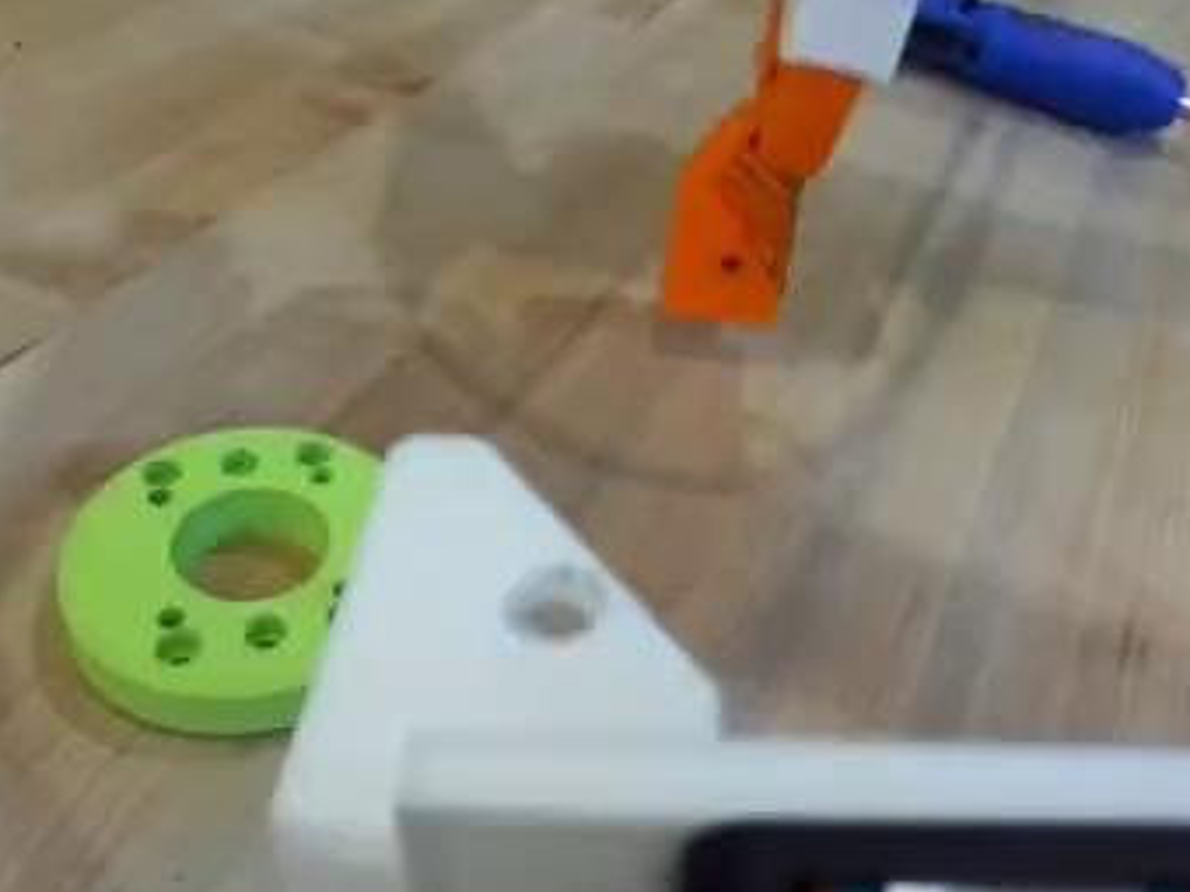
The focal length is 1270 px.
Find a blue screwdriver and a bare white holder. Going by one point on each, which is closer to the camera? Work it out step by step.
Blue screwdriver: at (1055, 64), depth: about 65.4 cm
Bare white holder: at (505, 666), depth: about 10.0 cm
Comparison: 10.0 < 65.4
Closer: bare white holder
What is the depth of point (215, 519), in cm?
33.7
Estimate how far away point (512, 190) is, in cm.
51.5
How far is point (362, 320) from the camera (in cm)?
43.4
